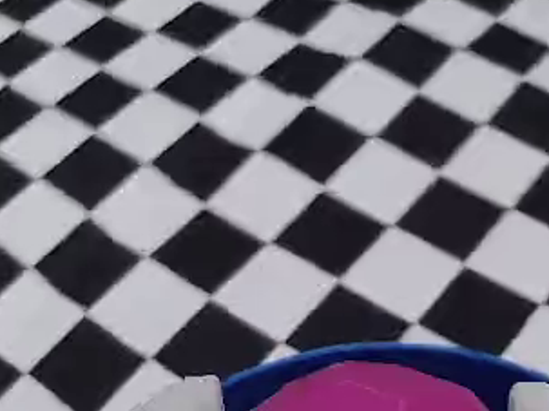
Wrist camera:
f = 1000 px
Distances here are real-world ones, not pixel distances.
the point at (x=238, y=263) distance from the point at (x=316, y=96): 6 centimetres
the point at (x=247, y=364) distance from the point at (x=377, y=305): 3 centimetres
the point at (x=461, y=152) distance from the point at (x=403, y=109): 2 centimetres
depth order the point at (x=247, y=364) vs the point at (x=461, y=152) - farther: the point at (x=461, y=152)
